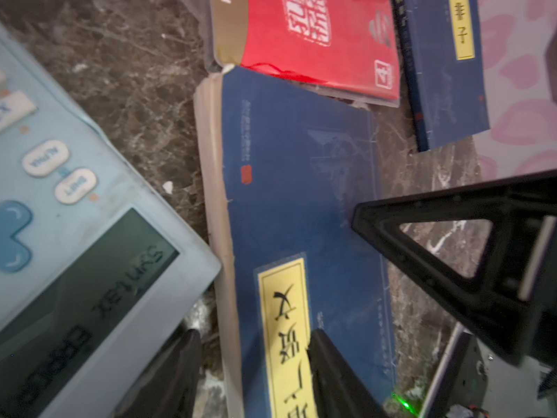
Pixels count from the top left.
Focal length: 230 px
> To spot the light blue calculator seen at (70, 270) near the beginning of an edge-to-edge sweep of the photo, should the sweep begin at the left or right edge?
left
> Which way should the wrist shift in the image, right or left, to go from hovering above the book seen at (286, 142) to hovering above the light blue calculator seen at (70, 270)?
left
